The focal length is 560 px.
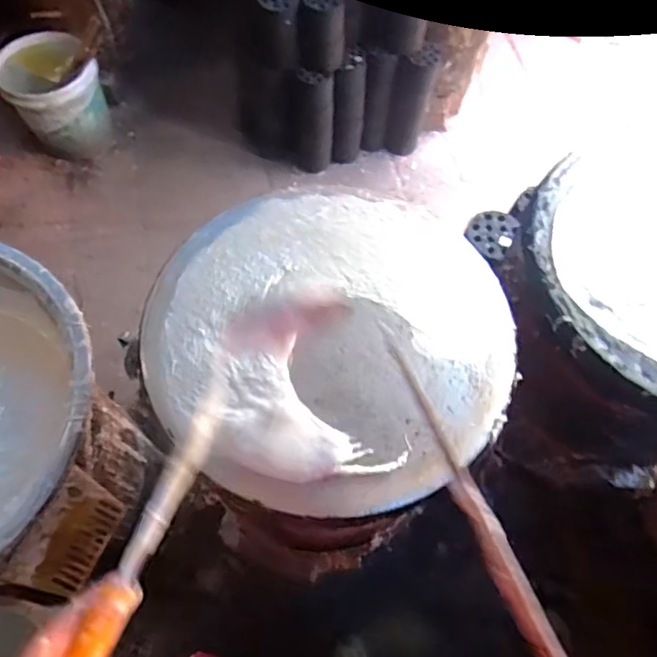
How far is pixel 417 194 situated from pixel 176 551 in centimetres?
119.6

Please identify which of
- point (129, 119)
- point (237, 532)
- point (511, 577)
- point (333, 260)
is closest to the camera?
point (511, 577)

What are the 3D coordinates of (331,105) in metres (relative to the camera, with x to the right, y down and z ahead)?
(0.009, -0.620, 1.563)

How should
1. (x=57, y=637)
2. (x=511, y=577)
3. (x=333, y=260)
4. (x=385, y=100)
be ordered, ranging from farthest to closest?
(x=385, y=100)
(x=333, y=260)
(x=511, y=577)
(x=57, y=637)

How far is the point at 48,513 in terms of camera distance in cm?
78.0

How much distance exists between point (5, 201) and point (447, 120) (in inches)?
55.22

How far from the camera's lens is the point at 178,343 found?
0.567 metres

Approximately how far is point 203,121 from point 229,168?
0.510ft

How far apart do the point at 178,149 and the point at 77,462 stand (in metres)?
1.199

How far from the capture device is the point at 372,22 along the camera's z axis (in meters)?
1.428

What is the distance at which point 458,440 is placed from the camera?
20.79 inches

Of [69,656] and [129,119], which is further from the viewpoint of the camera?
[129,119]

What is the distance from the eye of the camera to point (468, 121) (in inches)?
72.88

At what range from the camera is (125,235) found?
168.3cm

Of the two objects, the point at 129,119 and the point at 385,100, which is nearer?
the point at 385,100

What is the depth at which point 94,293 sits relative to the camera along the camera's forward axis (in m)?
1.643

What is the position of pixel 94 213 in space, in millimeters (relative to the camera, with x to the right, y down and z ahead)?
(-734, -361, 1765)

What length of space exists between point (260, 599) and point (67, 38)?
1.615m

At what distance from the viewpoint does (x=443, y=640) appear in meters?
1.163

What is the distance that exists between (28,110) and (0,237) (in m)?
0.370

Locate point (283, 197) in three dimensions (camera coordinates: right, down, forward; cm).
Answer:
(-5.2, -15.3, 65.7)

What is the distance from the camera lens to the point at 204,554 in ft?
4.335
